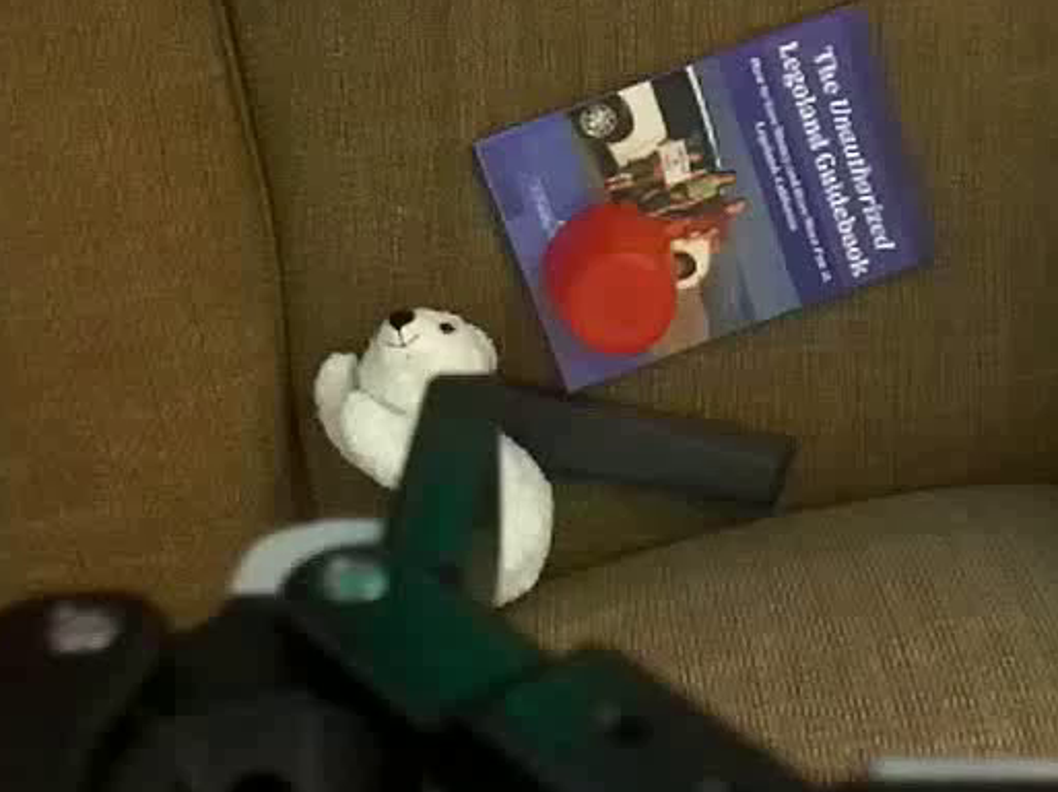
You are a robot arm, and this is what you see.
With a single light equally far from each, which of the book or the red cup would shade a tinier patch of the surface behind it? Answer: The red cup.
Suppose the book gets bumped leftward in the photo. Does that move it toward the centre? Answer: Yes.
Suppose a drawer is sized exactly for the book. Could the red cup go in it? Answer: Yes.
If the camera pans left, does the book leave the frame later or earlier than whatever is at the centre right now? Answer: Earlier.
Which direction, right or left in the image, do you nudge the red cup to move it farther from the plush toy? Answer: Right.
Rotate the picture 90 degrees clockwise. Does the plush toy end up below or above the red cup? Answer: Above.
